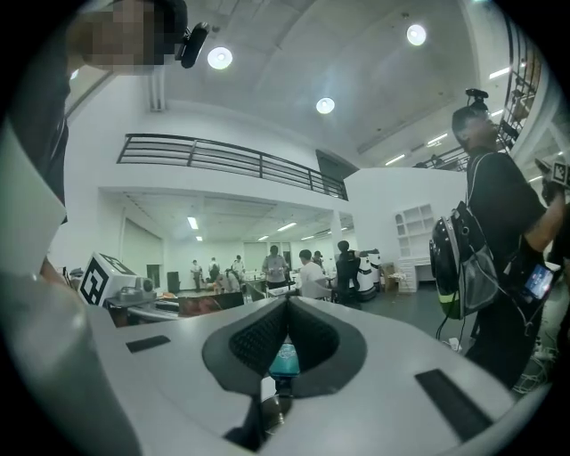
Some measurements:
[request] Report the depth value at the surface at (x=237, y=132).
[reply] Roughly 10.9 ft
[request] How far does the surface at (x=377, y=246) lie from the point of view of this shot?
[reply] Roughly 12.2 ft
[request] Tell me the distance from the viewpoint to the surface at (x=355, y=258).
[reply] Roughly 8.1 ft
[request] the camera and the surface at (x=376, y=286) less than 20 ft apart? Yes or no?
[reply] Yes
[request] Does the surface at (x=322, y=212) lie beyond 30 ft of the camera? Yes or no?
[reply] No
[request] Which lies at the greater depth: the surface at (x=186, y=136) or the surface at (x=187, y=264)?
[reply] The surface at (x=187, y=264)
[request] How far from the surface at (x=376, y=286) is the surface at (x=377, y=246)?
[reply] Roughly 4.1 ft
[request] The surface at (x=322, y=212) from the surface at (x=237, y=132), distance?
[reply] Roughly 11.8 ft
